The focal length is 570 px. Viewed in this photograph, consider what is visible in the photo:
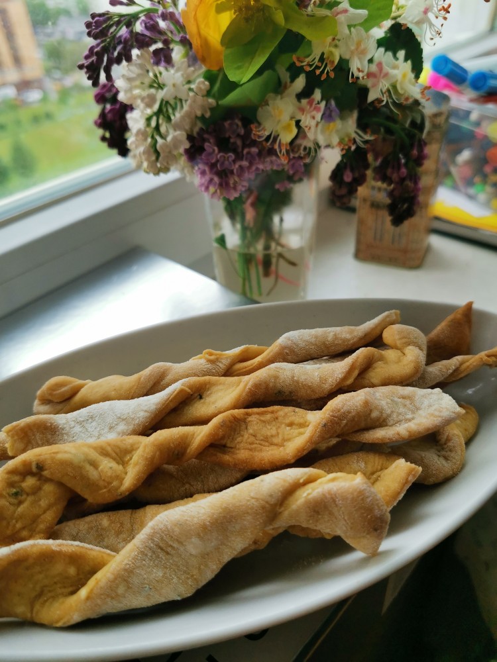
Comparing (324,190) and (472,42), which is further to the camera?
(472,42)

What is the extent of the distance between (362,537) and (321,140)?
0.37 metres

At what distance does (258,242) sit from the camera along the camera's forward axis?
2.22 ft

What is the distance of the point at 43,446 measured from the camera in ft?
1.36

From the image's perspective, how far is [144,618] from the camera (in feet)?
1.15

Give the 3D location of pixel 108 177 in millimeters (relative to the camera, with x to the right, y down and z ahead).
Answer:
(-220, -241, 892)

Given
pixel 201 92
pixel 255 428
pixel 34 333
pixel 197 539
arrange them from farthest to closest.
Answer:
pixel 34 333 → pixel 201 92 → pixel 255 428 → pixel 197 539

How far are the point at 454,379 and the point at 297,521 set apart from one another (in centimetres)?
21

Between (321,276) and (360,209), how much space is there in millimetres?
117

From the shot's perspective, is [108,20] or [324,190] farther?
[324,190]

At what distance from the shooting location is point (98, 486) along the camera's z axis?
0.38 m

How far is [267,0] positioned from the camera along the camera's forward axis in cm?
43

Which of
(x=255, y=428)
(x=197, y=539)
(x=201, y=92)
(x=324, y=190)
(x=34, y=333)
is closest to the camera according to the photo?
(x=197, y=539)

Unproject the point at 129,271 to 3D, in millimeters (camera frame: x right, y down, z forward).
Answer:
(-168, -85, 803)

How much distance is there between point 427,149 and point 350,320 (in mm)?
287

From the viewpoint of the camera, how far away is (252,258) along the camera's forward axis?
2.27ft

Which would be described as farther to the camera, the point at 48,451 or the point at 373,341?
the point at 373,341

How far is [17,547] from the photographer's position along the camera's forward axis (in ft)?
1.10

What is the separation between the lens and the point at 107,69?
1.71 feet

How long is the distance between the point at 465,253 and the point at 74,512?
2.41ft

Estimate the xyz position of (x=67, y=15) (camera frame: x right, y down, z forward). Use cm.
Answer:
(-27, -46, 83)

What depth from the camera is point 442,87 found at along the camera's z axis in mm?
975

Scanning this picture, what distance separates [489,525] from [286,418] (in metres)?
0.28
